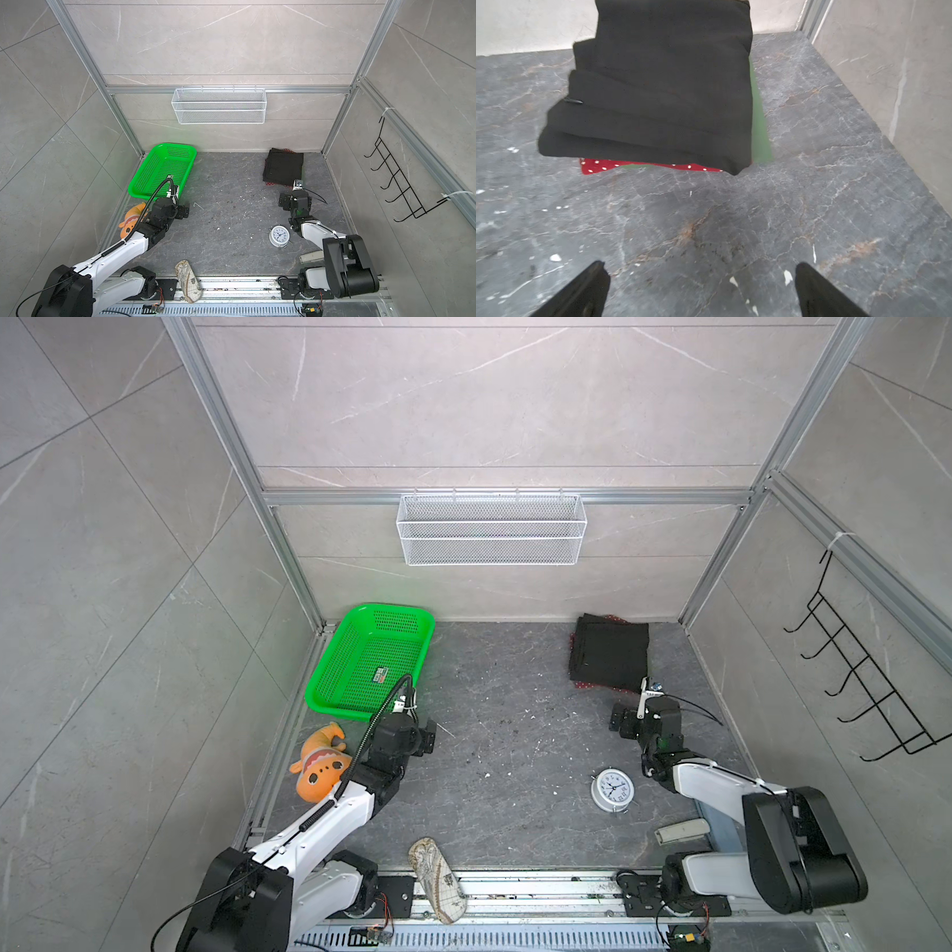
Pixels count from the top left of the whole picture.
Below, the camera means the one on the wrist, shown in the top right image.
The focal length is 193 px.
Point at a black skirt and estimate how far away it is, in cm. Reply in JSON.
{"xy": [665, 78], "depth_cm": 20.4}
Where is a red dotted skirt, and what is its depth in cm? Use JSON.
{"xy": [598, 166], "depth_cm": 21.7}
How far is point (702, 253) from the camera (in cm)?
17.6
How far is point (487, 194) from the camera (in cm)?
20.4
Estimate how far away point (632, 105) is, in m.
0.175
